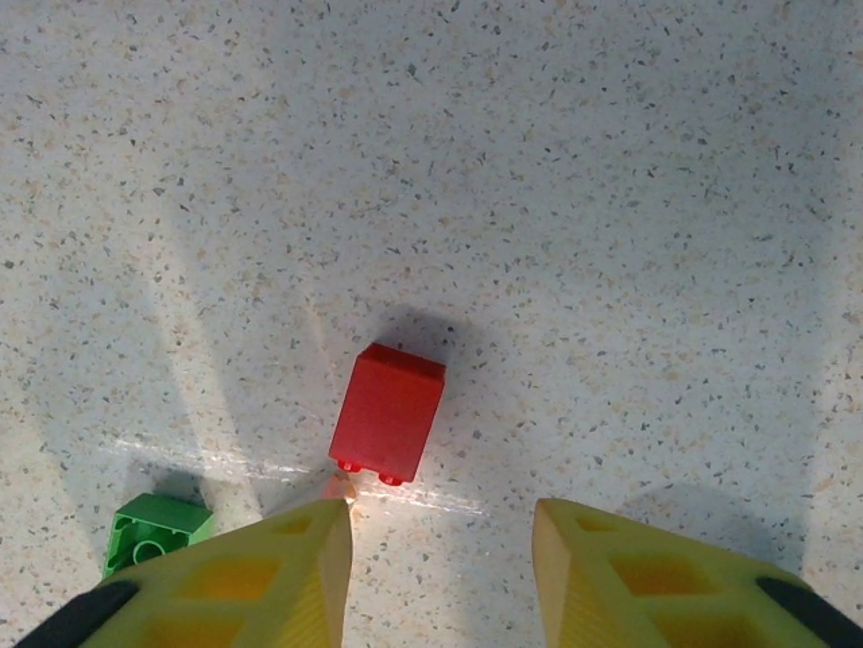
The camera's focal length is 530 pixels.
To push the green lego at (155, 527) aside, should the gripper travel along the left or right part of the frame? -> Left.
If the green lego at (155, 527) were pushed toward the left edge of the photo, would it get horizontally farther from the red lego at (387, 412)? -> Yes.
